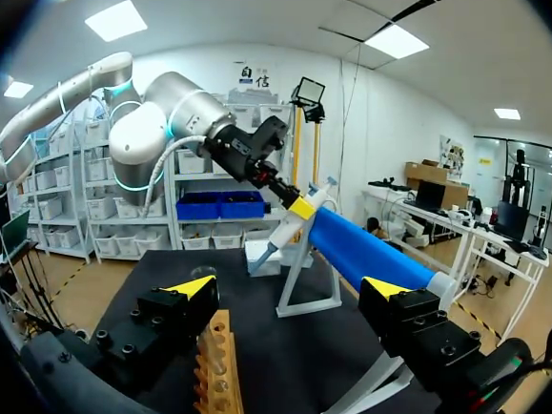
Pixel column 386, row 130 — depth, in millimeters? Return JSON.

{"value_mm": 2591}

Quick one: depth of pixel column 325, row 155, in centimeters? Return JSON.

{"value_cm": 248.5}

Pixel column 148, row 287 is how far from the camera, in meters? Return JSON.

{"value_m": 0.482}

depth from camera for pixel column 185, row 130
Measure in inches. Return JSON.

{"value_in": 10.9}

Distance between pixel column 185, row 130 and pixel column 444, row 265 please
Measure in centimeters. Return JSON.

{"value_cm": 232.6}

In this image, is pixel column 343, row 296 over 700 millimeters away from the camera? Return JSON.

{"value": false}

